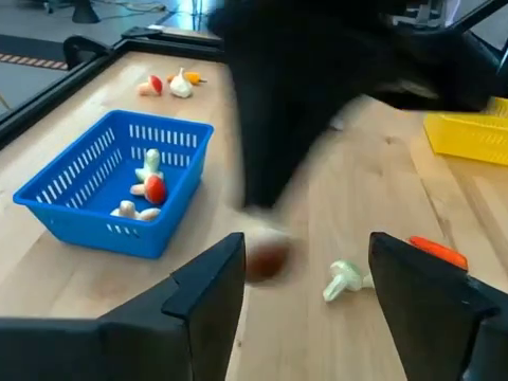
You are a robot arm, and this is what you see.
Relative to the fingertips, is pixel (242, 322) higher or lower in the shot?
lower

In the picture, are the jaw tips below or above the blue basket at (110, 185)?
below

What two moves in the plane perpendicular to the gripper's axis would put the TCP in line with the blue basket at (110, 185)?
left: 18.2 centimetres, then down: 5.6 centimetres

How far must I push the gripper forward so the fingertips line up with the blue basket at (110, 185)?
about 23.4 centimetres

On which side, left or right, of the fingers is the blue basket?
left

